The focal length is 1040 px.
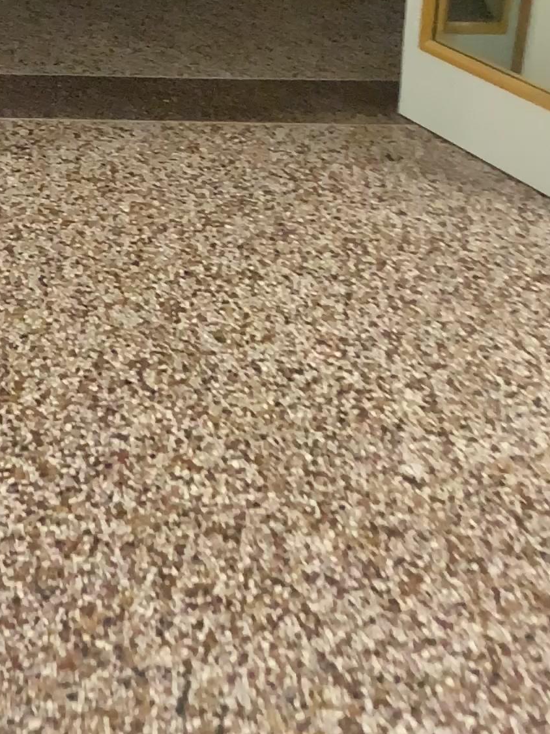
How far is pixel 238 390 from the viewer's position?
7.60ft

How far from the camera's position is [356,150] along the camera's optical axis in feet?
10.9

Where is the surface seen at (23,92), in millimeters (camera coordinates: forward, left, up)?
(3686, 898, 982)

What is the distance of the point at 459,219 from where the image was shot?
9.68 ft

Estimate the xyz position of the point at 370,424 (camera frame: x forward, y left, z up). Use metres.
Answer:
(2.22, -0.20, -0.12)

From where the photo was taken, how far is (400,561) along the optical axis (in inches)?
75.5

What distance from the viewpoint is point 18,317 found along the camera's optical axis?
2.54 m

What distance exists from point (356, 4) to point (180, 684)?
3.54 m

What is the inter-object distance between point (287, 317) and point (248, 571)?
813 millimetres

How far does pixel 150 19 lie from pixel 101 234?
1.86 meters

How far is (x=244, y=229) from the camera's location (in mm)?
2903

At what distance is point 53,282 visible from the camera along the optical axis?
2.67 meters

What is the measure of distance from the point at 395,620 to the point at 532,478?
467mm

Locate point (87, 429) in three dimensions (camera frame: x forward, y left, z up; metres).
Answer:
(2.21, 0.39, -0.13)

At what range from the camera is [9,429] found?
7.25 feet

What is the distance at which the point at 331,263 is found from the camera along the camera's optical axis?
2.75m

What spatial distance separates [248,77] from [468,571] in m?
2.37
